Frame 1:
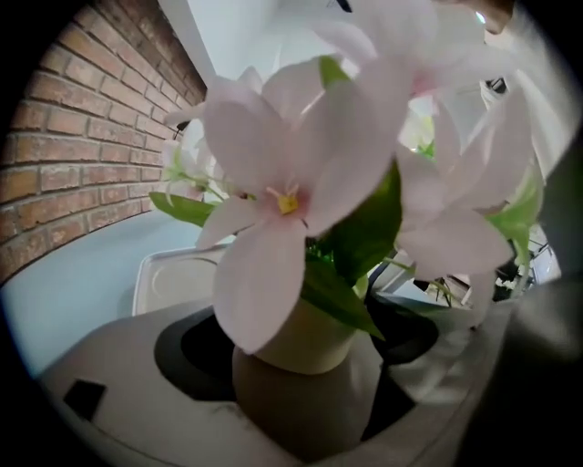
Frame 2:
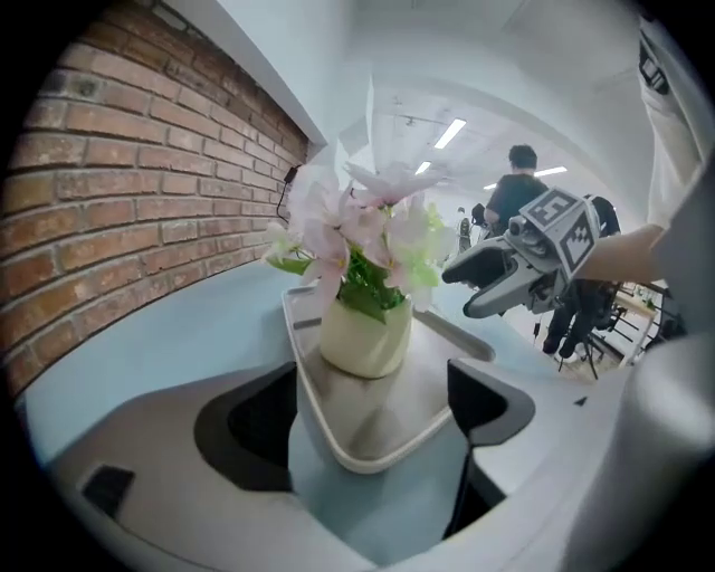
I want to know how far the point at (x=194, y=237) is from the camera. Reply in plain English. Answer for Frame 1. About 0.271 metres from the camera.
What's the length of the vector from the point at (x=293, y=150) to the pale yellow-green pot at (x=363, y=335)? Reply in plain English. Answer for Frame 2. Roughly 1.005 metres.
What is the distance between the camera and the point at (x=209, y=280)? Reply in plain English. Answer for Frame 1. Its depth is about 0.141 metres.
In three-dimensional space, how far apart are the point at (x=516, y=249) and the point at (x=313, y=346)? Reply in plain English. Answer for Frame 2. Somewhere around 0.282 metres.
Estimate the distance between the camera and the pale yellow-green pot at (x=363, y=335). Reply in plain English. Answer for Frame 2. It's roughly 0.150 metres from the lens.
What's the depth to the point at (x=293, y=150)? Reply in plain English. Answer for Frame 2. It's 0.709 metres away.
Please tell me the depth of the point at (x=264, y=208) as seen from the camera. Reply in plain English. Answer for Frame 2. I'd estimate 0.610 metres.
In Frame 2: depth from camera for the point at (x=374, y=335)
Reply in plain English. Estimated at 0.149 metres.
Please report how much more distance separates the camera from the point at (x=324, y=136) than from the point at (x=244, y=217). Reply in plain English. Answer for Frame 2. It's 0.247 metres farther away.
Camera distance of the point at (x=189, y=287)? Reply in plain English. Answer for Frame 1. Roughly 0.123 metres.
